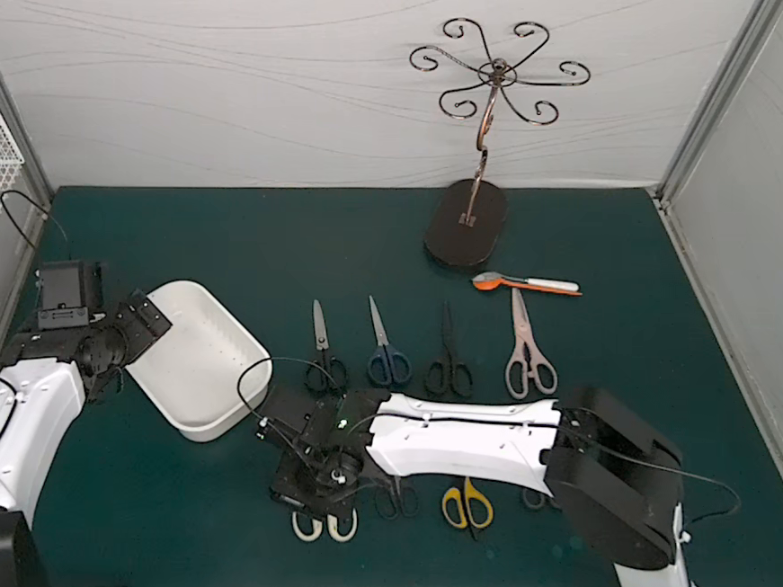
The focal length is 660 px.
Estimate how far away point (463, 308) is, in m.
1.070
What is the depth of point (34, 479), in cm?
50.3
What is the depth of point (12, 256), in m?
1.170
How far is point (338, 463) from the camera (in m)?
0.627
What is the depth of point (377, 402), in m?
0.643
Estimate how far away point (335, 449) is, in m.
0.628
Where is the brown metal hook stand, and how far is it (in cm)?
(456, 235), 117.0 cm
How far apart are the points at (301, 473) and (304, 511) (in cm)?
5.2
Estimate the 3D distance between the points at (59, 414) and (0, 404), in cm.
4.8
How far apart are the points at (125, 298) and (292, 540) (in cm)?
37.0
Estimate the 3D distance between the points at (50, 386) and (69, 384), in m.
0.024
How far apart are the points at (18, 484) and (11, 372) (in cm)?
13.6
